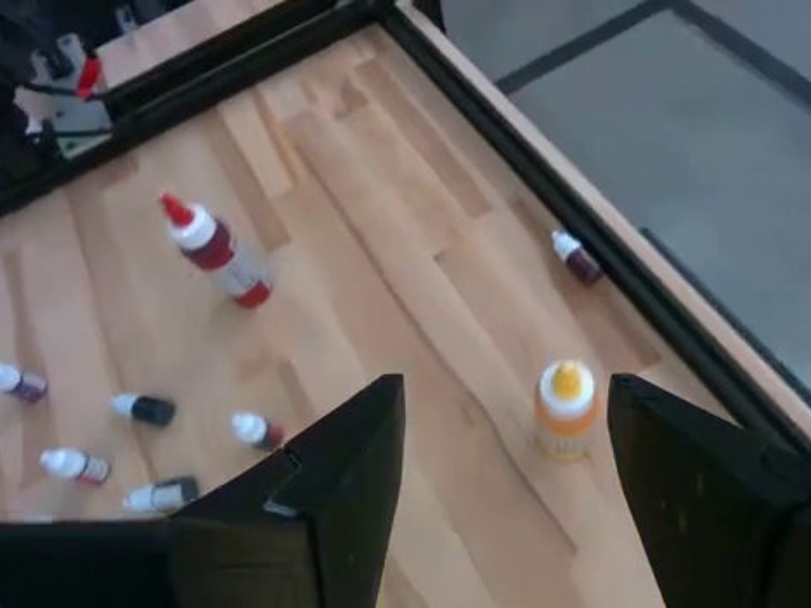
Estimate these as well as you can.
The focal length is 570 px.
Query: The orange-topped bottle near (567,407): lateral and vertical shift needed to align the TCP, in centimetres? Use a full sentence.
Result: The in-plane displacement between the gripper axis and the orange-topped bottle near (567,407) amounts to 3.9 cm right and 8.8 cm down.
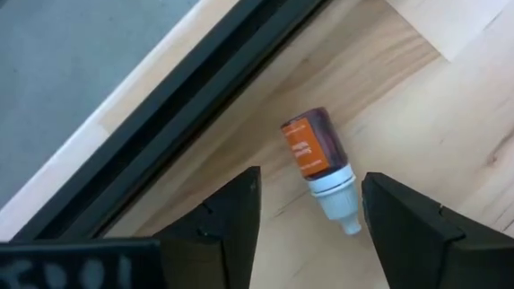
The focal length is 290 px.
Query: The small bottle near (319,165): lateral and vertical shift needed to align the TCP, in centimetres? Use a full sentence.
Result: The in-plane displacement between the gripper axis and the small bottle near (319,165) amounts to 0.1 cm right and 0.8 cm up.
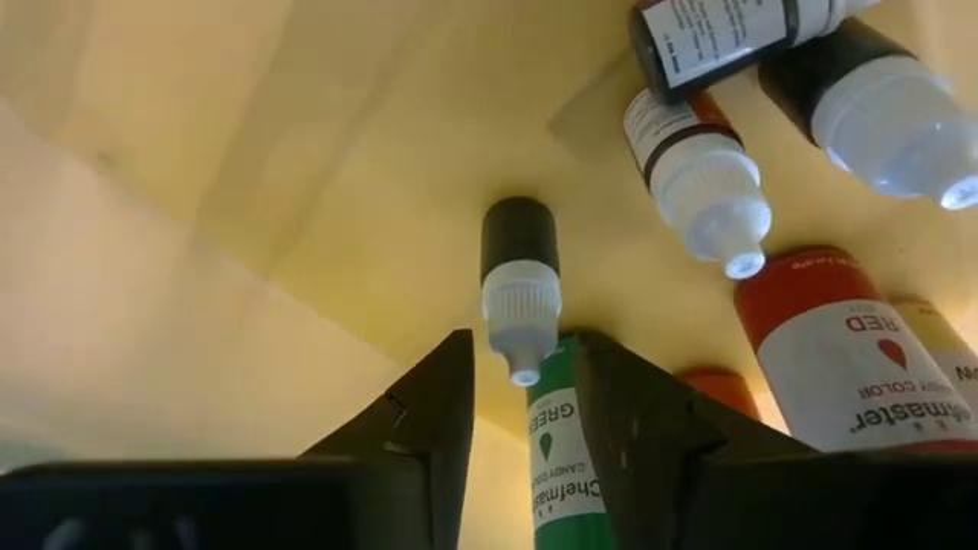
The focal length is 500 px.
Query: The dark bottle near (517,283): lateral and vertical shift needed to align the TCP, in centimetres? Use a full sentence.
Result: The in-plane displacement between the gripper axis and the dark bottle near (517,283) amounts to 0.4 cm left and 1.7 cm up.
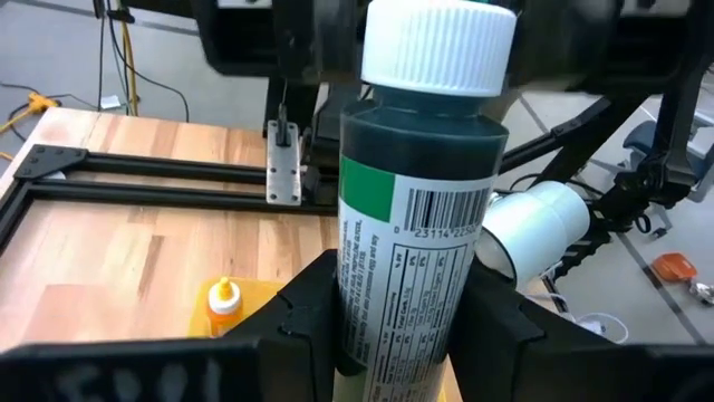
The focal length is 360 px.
Query: The dark food coloring bottle near (418,201): lateral and vertical shift needed to align the TCP, in centimetres? Use a full sentence.
Result: The in-plane displacement between the gripper axis and the dark food coloring bottle near (418,201) amounts to 0.1 cm right and 3.3 cm up.
